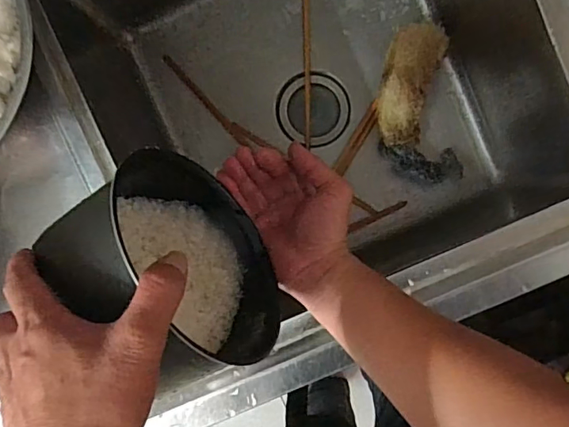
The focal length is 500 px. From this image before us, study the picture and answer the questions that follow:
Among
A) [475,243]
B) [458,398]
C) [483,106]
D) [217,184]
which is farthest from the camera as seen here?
[483,106]

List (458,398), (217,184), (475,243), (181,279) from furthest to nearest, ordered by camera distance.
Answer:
(475,243) > (217,184) > (458,398) > (181,279)

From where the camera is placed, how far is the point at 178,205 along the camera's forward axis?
43.7 cm

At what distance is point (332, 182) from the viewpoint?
434 mm

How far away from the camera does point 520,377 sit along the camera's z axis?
1.042ft

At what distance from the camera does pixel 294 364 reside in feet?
1.701

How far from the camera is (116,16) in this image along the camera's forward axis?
2.515ft

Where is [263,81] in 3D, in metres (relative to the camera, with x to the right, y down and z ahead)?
(-0.033, -0.216, 0.829)

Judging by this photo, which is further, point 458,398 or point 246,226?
point 246,226

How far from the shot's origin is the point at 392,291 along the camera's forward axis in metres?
0.392

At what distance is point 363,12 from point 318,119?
18.1 cm

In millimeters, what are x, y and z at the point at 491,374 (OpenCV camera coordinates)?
(138, 107, 323)

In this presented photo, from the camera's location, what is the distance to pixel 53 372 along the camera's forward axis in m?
0.252

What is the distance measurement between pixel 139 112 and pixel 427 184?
45.7cm

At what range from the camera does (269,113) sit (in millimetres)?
830

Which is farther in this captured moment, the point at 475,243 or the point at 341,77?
the point at 341,77

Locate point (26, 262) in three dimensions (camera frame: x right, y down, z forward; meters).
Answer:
(-0.165, 0.032, 0.325)

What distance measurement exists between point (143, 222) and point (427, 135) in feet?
1.768

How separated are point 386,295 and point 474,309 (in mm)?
170

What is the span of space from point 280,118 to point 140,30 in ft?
0.820

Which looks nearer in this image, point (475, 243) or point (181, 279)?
point (181, 279)

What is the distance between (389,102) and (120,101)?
0.404 m

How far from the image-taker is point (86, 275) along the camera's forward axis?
0.357 metres
